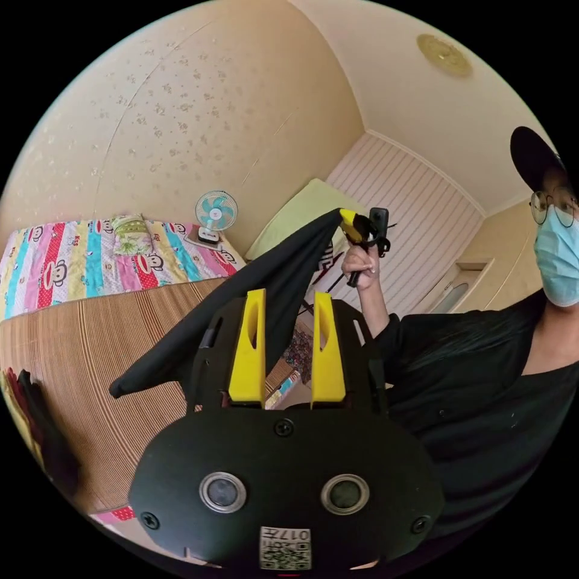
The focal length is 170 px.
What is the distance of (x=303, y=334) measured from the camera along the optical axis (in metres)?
1.166

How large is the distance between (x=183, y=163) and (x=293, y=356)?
1.625m

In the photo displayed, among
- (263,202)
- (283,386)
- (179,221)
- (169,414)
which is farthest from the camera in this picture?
(263,202)

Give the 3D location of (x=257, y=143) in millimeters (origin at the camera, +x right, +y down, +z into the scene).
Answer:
(-318, -1394, 1177)

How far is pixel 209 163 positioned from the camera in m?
1.064

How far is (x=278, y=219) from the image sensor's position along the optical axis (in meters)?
2.181

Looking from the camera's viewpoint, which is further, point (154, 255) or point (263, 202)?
point (263, 202)

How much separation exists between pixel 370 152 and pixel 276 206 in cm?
161.2

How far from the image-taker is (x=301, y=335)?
1151 mm

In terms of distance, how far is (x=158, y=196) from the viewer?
0.960 m

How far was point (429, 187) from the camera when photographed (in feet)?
4.956

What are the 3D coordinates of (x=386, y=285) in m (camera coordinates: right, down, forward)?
(1.257, -0.129, 2.070)

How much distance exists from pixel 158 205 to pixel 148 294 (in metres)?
0.864

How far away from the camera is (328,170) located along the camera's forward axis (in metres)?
2.073

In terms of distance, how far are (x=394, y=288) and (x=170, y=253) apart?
2.452 m

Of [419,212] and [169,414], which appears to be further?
[419,212]

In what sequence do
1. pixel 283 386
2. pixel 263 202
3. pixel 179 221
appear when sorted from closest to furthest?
pixel 283 386 → pixel 179 221 → pixel 263 202

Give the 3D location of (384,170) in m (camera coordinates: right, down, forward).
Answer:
(1.263, -1.707, 1.745)

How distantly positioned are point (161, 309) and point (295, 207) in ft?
6.549

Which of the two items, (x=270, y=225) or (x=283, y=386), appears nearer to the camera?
(x=283, y=386)

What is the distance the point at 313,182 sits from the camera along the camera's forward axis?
201.8 cm

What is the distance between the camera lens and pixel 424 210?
1.625m

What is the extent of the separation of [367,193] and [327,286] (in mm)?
1440
